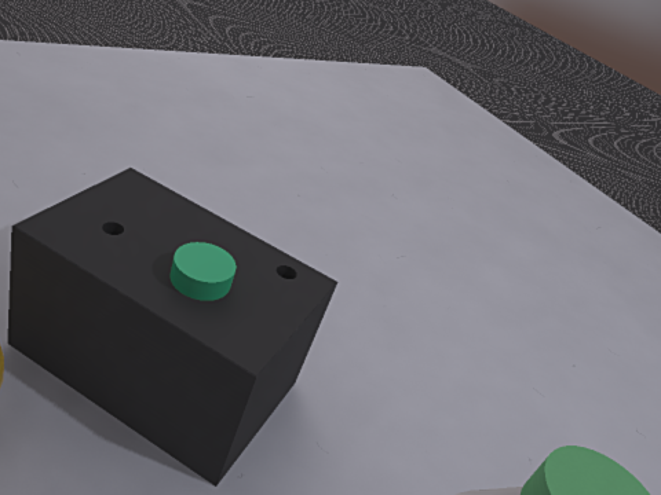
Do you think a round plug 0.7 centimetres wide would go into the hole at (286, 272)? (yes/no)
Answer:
Yes
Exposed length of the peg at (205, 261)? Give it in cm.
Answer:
1.0
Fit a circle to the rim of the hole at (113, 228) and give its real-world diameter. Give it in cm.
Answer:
1.0
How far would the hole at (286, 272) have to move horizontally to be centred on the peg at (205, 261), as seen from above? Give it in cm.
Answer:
4.4
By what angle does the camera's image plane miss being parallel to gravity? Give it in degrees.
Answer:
33
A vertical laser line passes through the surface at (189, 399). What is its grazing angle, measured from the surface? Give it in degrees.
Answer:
0
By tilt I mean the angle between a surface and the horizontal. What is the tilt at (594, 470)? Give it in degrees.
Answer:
0
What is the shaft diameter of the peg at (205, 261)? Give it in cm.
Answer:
2.7
